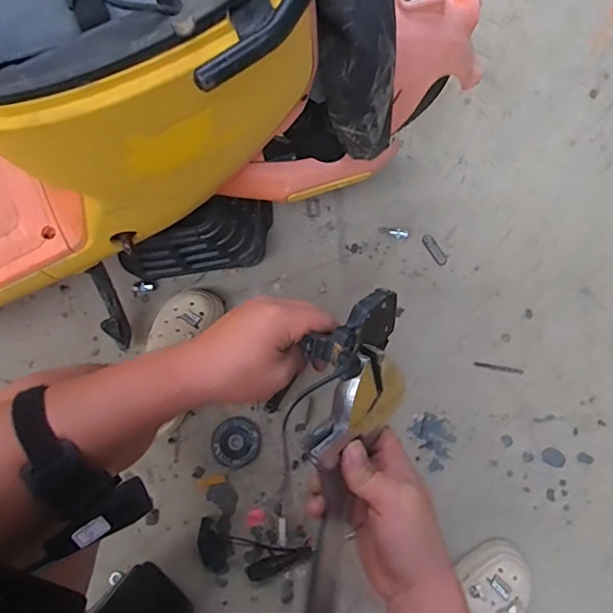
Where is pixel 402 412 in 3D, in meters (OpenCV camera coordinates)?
(0.182, 0.200, 0.916)

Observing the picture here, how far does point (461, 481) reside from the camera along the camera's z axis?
2.877 feet

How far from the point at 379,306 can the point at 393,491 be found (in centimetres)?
13.5

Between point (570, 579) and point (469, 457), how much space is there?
258 mm

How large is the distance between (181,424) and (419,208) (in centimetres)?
63.0

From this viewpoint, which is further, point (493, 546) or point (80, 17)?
point (493, 546)

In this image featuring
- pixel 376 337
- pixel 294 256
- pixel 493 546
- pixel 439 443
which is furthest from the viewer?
pixel 294 256

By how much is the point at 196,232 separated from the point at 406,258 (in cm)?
41.8

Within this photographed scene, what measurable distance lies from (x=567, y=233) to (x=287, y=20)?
80.2 centimetres

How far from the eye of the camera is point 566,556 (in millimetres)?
845

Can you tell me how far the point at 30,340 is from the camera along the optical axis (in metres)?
0.97

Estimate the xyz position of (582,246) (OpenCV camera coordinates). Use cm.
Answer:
(55.6, -12.2, 96.4)

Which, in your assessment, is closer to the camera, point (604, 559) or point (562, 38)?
point (604, 559)

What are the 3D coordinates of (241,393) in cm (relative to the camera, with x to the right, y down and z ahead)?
(-4.8, 6.5, 36.6)

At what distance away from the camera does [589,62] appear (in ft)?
3.48

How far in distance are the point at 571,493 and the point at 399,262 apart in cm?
52.4

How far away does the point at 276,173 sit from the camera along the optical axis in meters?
0.72

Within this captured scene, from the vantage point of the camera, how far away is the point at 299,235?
0.99m

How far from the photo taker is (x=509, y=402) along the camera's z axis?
2.968 feet

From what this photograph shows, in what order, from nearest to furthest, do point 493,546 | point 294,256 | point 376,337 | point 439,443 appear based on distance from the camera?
point 376,337 → point 493,546 → point 439,443 → point 294,256

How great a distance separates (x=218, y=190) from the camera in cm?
69.7

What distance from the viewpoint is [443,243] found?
97.6cm

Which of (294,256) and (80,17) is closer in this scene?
(80,17)
